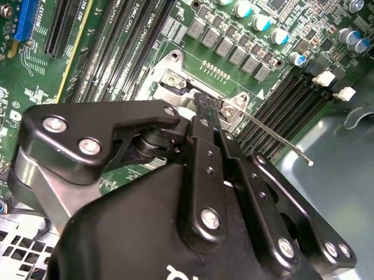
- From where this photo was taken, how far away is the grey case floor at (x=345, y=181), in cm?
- 14.5 centimetres
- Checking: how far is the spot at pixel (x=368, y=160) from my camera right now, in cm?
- 13.8 centimetres
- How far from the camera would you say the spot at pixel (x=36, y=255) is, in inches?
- 9.7 inches
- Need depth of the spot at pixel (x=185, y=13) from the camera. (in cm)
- 13.7 centimetres
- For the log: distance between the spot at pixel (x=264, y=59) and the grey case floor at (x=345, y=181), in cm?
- 9.4 centimetres
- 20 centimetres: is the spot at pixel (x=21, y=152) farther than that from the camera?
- nope
